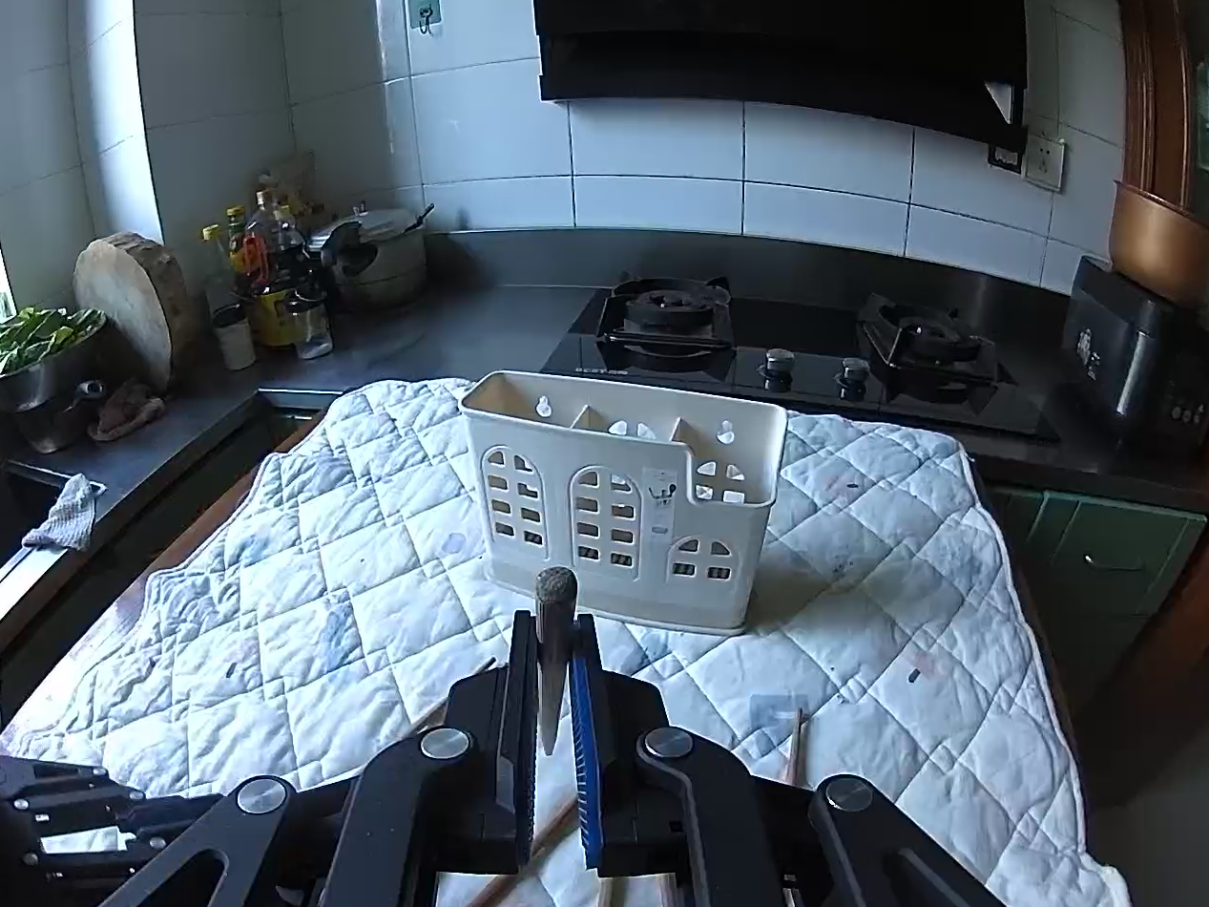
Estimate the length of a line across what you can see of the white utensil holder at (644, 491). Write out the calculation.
Actual size: about 18.3 cm
Opposite edges: (477, 480), (766, 522)
Size in pixels = sqrt((766 - 477)^2 + (522 - 480)^2) = 292 px
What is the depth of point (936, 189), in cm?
81.8
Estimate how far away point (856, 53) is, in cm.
68.7
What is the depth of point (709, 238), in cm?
101.0
